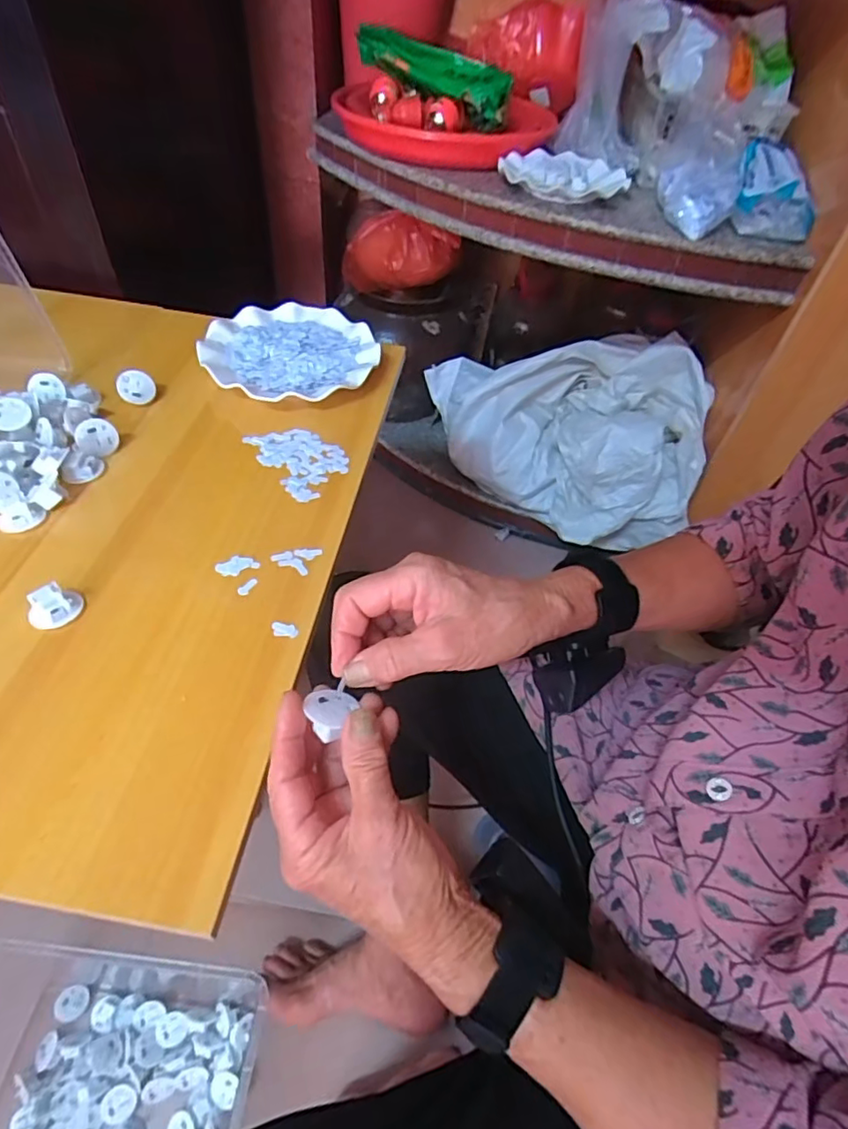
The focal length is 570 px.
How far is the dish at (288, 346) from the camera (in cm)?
62.5
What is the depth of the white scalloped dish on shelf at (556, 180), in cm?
83.2
